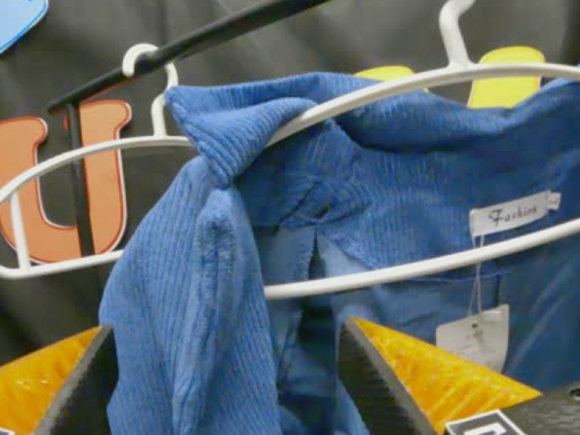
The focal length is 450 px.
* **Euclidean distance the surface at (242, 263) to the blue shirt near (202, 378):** 5 centimetres
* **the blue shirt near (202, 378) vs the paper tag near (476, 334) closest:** The blue shirt
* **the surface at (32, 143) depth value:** 65 centimetres
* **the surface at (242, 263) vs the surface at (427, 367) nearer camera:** The surface at (427, 367)
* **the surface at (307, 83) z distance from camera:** 20 centimetres
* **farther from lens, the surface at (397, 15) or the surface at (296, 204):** The surface at (397, 15)
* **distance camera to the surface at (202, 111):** 18 centimetres
